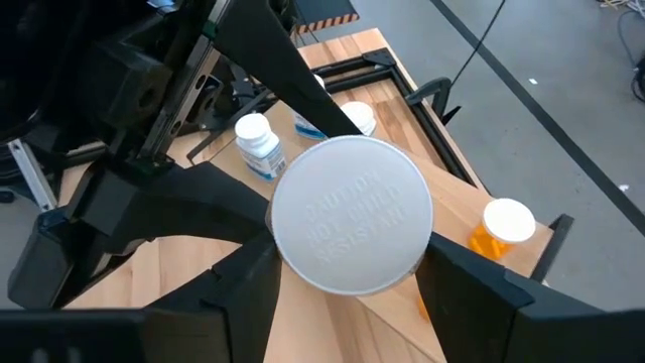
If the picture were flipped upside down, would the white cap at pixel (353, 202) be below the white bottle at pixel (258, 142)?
no
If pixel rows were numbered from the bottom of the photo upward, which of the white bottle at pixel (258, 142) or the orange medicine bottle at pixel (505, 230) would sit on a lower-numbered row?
the orange medicine bottle
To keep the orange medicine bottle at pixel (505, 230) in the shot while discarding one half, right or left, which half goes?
left
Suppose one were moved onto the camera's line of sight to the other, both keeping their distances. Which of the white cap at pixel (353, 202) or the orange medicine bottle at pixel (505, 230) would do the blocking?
the white cap
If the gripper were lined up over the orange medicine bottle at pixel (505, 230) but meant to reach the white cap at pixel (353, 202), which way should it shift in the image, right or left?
left
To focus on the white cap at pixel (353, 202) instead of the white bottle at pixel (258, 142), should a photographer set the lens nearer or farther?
nearer
